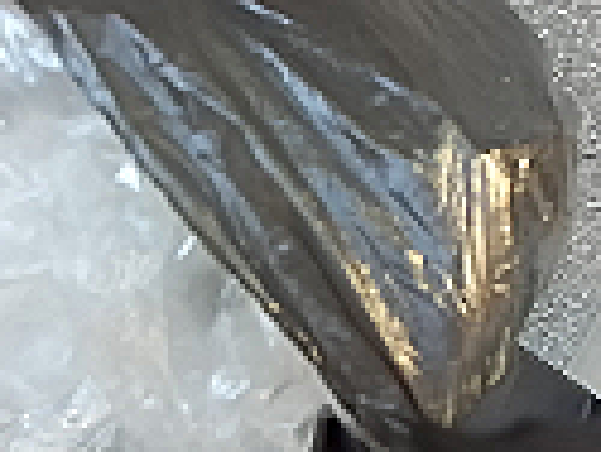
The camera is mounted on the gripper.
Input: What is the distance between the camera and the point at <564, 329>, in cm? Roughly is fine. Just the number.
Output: 102
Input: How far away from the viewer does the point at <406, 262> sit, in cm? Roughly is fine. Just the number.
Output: 12
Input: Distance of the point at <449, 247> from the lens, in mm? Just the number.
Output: 125
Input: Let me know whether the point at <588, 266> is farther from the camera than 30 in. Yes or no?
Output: Yes
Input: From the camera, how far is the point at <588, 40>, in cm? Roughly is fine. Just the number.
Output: 98
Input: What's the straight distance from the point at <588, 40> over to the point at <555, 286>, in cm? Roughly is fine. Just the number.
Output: 54
